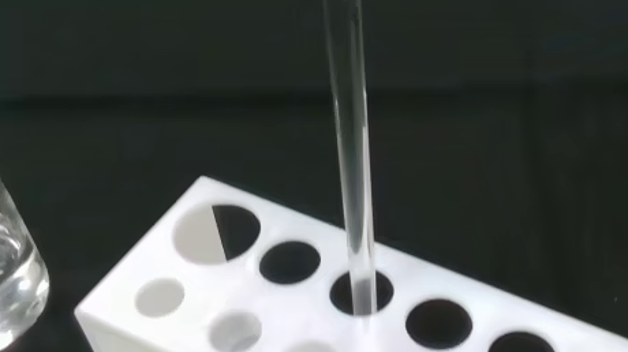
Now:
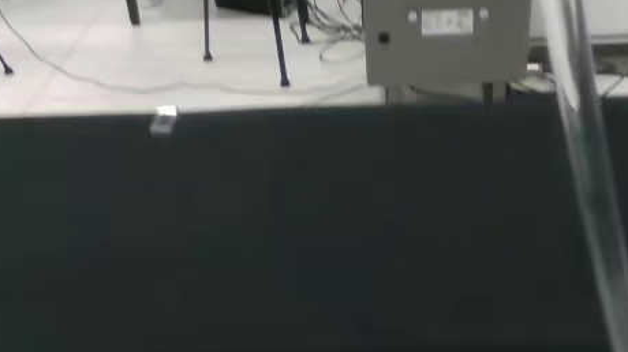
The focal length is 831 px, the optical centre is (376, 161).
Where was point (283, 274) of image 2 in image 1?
[189, 21]
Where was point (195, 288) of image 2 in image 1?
[95, 33]
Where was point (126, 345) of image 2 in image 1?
[18, 88]
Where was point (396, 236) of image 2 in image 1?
out of view
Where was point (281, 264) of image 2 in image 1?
[189, 10]
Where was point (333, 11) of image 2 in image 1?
out of view
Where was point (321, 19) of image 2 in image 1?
out of view
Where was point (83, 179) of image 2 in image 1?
out of view
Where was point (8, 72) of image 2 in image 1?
out of view
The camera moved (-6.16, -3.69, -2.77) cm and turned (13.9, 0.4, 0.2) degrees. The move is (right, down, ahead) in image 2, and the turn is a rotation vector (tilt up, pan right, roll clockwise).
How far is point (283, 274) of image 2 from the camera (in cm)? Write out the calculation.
Same point in image 1: (189, 21)
Lens distortion: small
With the camera's turn undone = (189, 21) rotated by (-13.9, -0.4, -0.2) degrees = (185, 225)
Disparity in x = 185 - 283 = -98 px
Pixels from centre = 185 - 376 = -191 px
Depth = (focal length · move right - pixels from centre · move ahead) / disparity = (831 · (-6.16) - (-191) · (-2.77)) / (-98) = (-5118.96 - 529.07) / (-98) = -5648.03 / (-98) = 57.6 cm
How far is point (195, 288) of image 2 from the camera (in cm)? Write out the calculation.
Same point in image 1: (95, 33)
Lens distortion: small
With the camera's turn undone = (95, 33) rotated by (-13.9, -0.4, -0.2) degrees = (91, 237)
Disparity in x = 91 - 195 = -104 px
Pixels from centre = 91 - 376 = -285 px
Depth = (focal length · move right - pixels from centre · move ahead) / disparity = (831 · (-6.16) - (-285) · (-2.77)) / (-104) = (-5118.96 - 789.45) / (-104) = -5908.41 / (-104) = 56.8 cm
